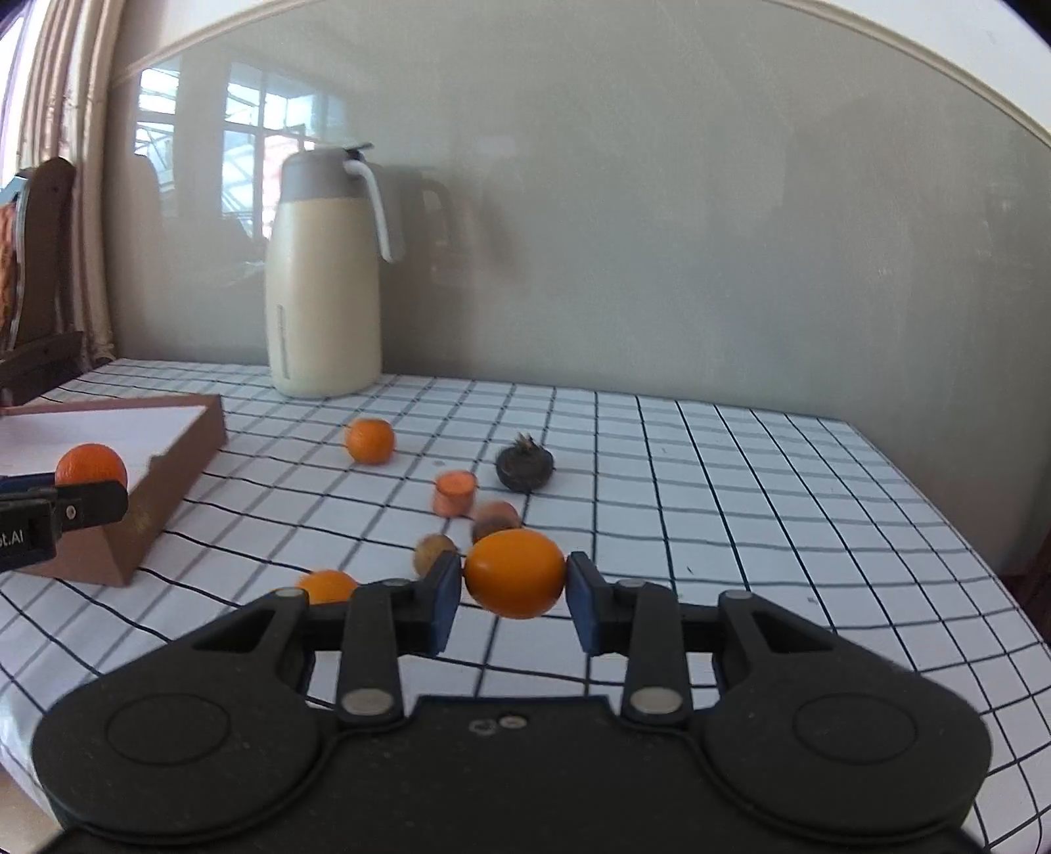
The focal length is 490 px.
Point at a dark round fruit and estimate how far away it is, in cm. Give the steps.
Position in the image: (523, 466)
Edge pixels: (504, 485), (542, 448)
Span in the image = √((542 − 504)² + (485 − 448)²) = 53 px
Actual span ≈ 3.9 cm
Depth = focal length × actual span ÷ span in the image = 490 × 3.9 ÷ 53 = 36.1 cm
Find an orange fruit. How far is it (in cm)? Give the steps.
Position in the image: (512, 570)
Edge pixels: (503, 616), (525, 528)
Span in the image = √((525 − 503)² + (616 − 528)²) = 91 px
Actual span ≈ 2.6 cm
Depth = focal length × actual span ÷ span in the image = 490 × 2.6 ÷ 91 = 14.0 cm
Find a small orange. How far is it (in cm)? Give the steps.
Position in the image: (370, 440)
Edge pixels: (370, 418), (370, 464)
Span in the image = 464 − 418 = 46 px
Actual span ≈ 3.7 cm
Depth = focal length × actual span ÷ span in the image = 490 × 3.7 ÷ 46 = 39.4 cm
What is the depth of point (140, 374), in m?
0.58
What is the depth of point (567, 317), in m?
0.57
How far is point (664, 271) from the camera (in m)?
0.53
